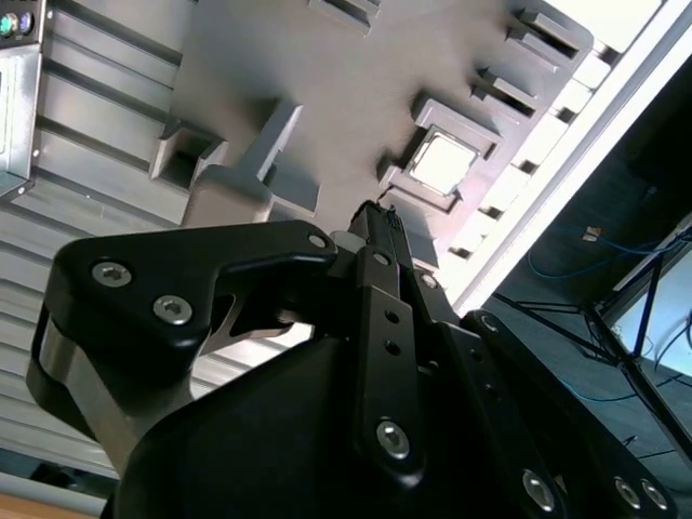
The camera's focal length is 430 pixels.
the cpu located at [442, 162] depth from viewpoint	277 mm
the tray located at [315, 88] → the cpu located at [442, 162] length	94 mm
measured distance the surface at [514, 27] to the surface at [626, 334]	1324 mm
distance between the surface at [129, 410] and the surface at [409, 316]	59 mm
